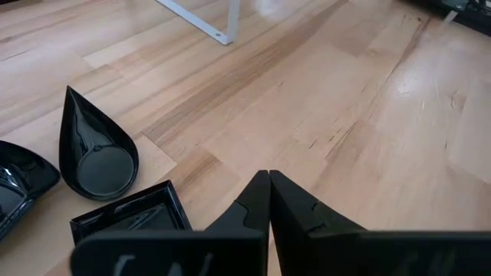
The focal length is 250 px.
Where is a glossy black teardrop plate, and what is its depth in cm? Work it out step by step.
Location: (97, 148)
Edge pixels: (60, 129), (130, 185)
Size in the image = sqrt((130 - 60)**2 + (185 - 129)**2) = 90 px
Actual size ~ 6.6 cm
Distance = focal length * actual size / size in the image = 250 * 6.6 / 90 = 18.3 cm
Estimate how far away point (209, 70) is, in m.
0.271
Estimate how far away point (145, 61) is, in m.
0.263
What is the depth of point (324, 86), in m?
0.286
